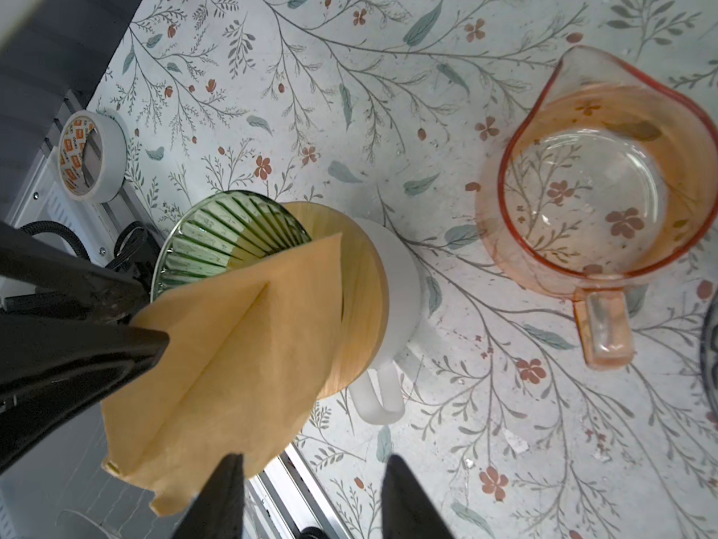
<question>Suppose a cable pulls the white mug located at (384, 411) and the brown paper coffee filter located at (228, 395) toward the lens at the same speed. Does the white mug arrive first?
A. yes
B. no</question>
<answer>B</answer>
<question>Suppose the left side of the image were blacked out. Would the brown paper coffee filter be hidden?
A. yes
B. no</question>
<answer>A</answer>
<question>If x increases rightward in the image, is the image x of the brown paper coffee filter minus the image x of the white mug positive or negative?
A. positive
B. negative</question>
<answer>B</answer>
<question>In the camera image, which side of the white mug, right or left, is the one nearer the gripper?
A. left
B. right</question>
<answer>A</answer>
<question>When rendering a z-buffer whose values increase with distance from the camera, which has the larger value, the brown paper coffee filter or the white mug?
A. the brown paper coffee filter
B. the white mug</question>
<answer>B</answer>
